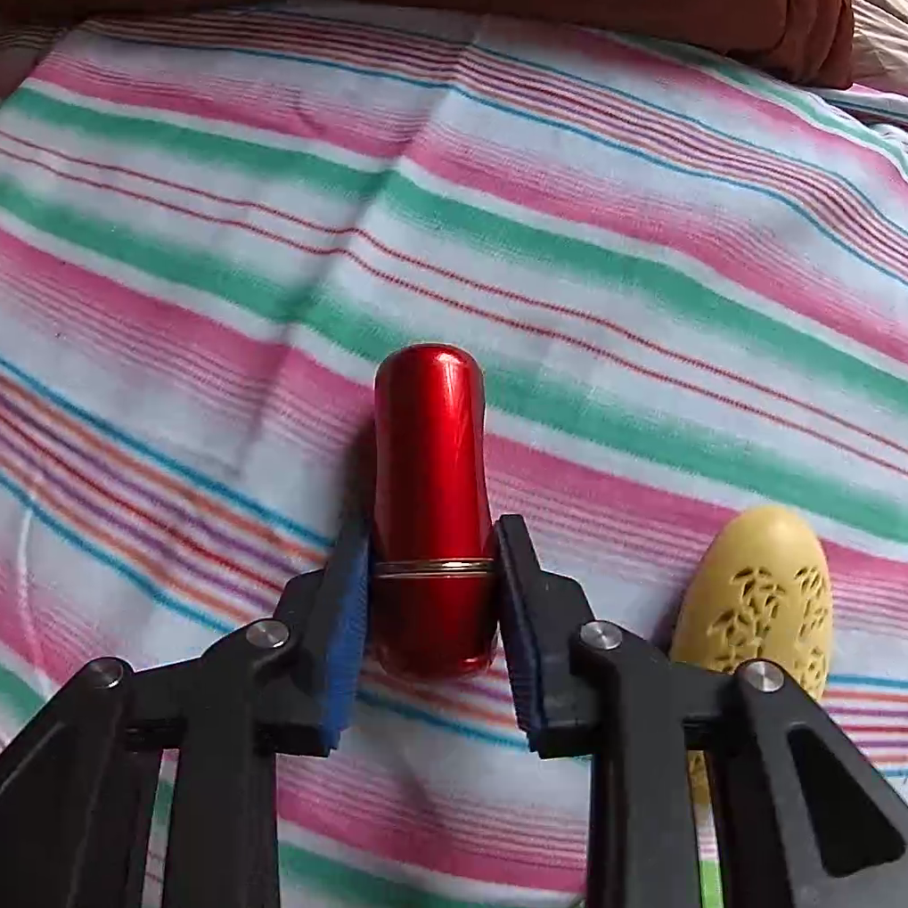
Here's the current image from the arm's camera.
> Teleop here, how wide is the red tube located at (431,589) so I can set the jaws?
Looks like 2.4cm.
> The striped bedspread located at (718,288) or the red tube located at (431,589): which one is farther away from the camera?
It's the striped bedspread.
